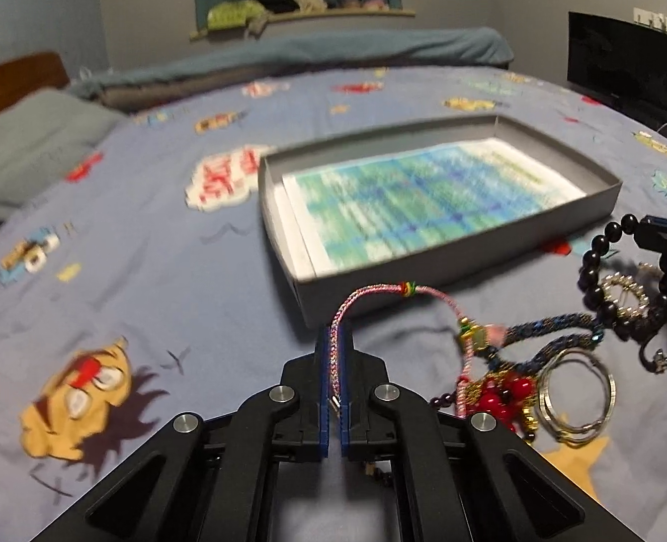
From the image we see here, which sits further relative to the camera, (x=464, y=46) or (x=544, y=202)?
(x=464, y=46)

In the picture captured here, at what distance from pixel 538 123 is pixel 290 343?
1.715 feet

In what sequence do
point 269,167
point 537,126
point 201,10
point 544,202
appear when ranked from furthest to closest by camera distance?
point 201,10, point 537,126, point 269,167, point 544,202

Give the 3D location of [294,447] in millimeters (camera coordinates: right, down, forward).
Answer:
(-9, 43, 66)

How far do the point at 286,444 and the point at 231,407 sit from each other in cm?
8.0

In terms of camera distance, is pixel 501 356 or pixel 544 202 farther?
pixel 544 202

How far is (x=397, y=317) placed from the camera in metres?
0.165

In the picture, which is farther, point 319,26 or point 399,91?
point 319,26

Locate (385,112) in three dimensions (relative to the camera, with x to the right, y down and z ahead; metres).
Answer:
(0.087, -0.267, 0.469)

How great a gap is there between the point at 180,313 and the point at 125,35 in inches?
96.56

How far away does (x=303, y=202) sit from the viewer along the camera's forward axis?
26.5 centimetres

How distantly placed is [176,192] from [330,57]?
0.918m

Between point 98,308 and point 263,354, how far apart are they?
0.147m

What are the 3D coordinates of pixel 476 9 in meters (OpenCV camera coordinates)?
(1.152, -2.079, 1.616)

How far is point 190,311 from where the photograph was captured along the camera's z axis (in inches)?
7.21

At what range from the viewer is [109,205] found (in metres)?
0.309

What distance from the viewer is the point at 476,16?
1.661 m

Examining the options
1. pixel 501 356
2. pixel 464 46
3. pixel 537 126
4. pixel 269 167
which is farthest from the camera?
pixel 464 46

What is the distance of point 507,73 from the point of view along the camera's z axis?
857 mm

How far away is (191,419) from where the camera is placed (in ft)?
0.219

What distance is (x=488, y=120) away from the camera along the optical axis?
31.5 cm

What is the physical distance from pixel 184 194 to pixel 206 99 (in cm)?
65.3

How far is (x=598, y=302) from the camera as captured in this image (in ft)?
0.442
